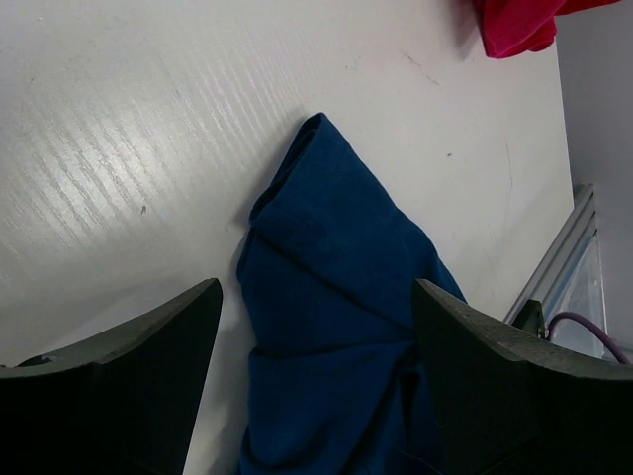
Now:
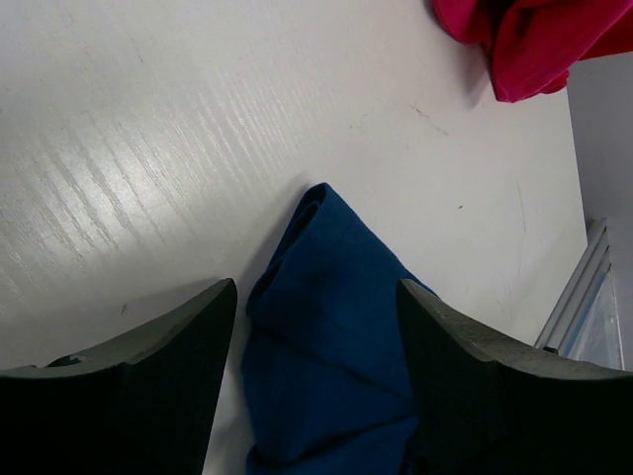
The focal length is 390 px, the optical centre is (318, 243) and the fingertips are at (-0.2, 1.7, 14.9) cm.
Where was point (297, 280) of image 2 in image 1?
[295, 198]
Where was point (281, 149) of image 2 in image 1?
[281, 80]
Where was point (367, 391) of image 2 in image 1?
[359, 312]
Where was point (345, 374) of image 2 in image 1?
[339, 293]
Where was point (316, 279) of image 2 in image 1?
[313, 199]
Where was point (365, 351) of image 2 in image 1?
[357, 274]
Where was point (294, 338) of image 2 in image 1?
[291, 251]
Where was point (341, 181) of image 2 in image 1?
[336, 115]
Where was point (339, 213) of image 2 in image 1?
[334, 141]
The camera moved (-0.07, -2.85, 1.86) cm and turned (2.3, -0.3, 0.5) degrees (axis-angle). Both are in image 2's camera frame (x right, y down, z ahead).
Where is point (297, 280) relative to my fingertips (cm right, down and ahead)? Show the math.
Same point in image 1: (295, 198)
Lens distortion: small
Without the rotation = (295, 198) rotated by (-2.3, 0.3, -0.5) degrees = (297, 214)
Parallax in y = 214 - 280 = -66 px
Pixels from centre = 214 - 243 = -29 px
Depth = (focal length × move down - pixels from centre × move ahead) / parallax = (390 × (-2.85) - (-29) × 1.86) / (-66) = (-1111.5 - (-53.94)) / (-66) = -1057.56 / (-66) = 16.0 cm
Right of the camera = (x - centre x) × depth / focal length = (297 - 318) × 16.0 / 390 = -0.9 cm
Down from the camera = (y - centre y) × depth / focal length = (280 - 243) × 16.0 / 390 = 1.5 cm
Offset = (right, down, depth) - fingertips = (-0.9, 1.5, 16.0) - (-0.2, 1.7, 14.9) = (-0.7, -0.2, 1.1) cm
Between the fingers? maybe
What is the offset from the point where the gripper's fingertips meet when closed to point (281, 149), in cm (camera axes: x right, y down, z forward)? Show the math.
Same point in image 1: (281, 80)
Lens distortion: small
Without the rotation = (281, 80) rotated by (-2.3, 0.3, -0.5) degrees = (282, 98)
Parallax in y = 98 - 149 = -51 px
Pixels from centre = 98 - 243 = -145 px
Depth = (focal length × move down - pixels from centre × move ahead) / parallax = (390 × (-2.85) - (-145) × 1.86) / (-51) = (-1111.5 - (-269.7)) / (-51) = -841.8 / (-51) = 16.5 cm
Right of the camera = (x - centre x) × depth / focal length = (281 - 318) × 16.5 / 390 = -1.6 cm
Down from the camera = (y - centre y) × depth / focal length = (149 - 243) × 16.5 / 390 = -4.0 cm
Offset = (right, down, depth) - fingertips = (-1.6, -4.0, 16.5) - (-0.2, 1.7, 14.9) = (-1.4, -5.7, 1.6) cm
Between the fingers? no
